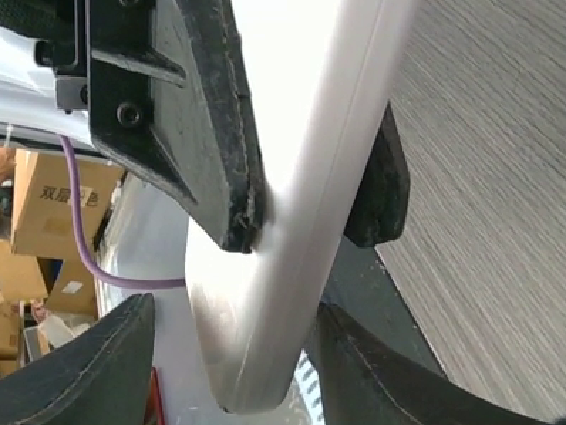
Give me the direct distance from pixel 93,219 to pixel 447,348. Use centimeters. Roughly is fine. ~75 centimetres.
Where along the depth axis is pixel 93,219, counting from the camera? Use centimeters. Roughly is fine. ~94 centimetres.
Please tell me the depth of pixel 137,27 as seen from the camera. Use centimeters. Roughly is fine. ~14 centimetres.
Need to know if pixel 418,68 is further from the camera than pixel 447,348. Yep.
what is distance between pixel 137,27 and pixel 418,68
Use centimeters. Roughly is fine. ~27 centimetres.
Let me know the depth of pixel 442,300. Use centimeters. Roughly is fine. ~33 centimetres.
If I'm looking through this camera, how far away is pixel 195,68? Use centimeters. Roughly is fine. ~10 centimetres.
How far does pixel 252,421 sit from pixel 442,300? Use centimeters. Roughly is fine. ~23 centimetres.
